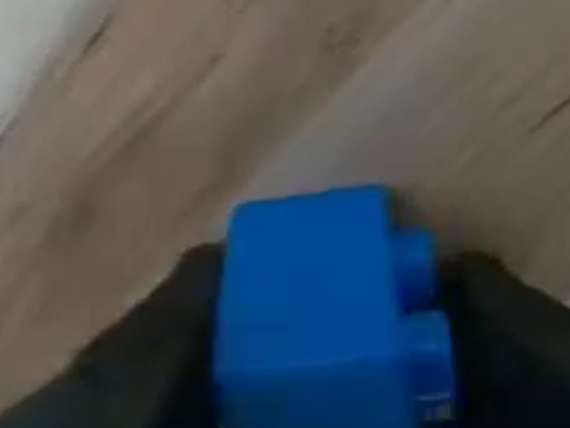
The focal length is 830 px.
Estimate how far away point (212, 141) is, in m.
0.10
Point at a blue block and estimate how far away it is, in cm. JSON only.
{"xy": [334, 373], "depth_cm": 8.1}
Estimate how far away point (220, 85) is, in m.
0.10
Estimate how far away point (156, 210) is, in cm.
10.4
